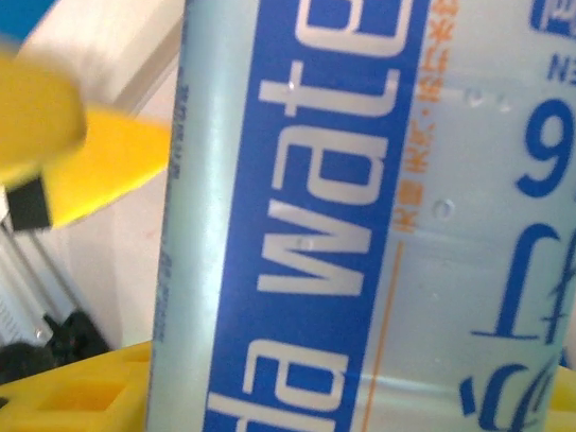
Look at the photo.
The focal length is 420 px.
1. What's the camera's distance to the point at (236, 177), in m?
0.052 meters from the camera.
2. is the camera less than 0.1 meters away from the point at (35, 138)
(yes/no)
yes
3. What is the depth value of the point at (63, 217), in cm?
17.6 centimeters.
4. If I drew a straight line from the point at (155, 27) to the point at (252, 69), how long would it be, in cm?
roughly 63.3 centimeters
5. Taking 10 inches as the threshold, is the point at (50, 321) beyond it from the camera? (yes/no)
yes
